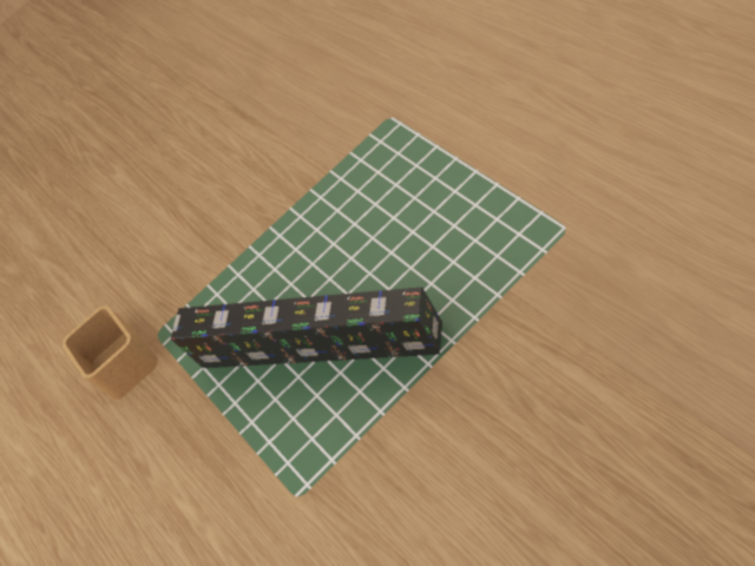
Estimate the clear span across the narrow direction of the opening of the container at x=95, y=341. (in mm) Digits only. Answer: 53
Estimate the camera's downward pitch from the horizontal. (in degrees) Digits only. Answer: 52
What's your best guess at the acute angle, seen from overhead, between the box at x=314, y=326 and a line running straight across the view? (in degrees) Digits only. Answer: 7
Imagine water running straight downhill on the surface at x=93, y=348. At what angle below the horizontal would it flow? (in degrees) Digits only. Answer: 90
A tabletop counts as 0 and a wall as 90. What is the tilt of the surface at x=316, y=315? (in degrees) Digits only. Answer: 0
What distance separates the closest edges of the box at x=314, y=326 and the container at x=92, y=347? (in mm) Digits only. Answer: 57
